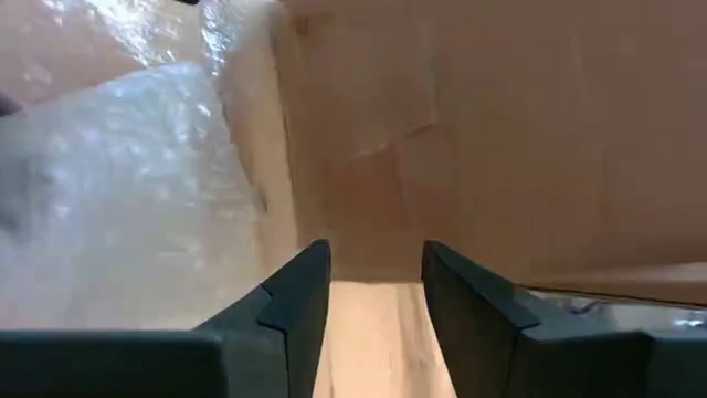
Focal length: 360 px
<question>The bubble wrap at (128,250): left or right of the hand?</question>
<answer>left</answer>
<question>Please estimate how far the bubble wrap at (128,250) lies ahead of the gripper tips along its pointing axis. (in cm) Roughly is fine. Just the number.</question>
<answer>10</answer>
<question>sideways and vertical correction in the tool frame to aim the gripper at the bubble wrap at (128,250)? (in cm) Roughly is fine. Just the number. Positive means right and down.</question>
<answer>[-15, 5]</answer>
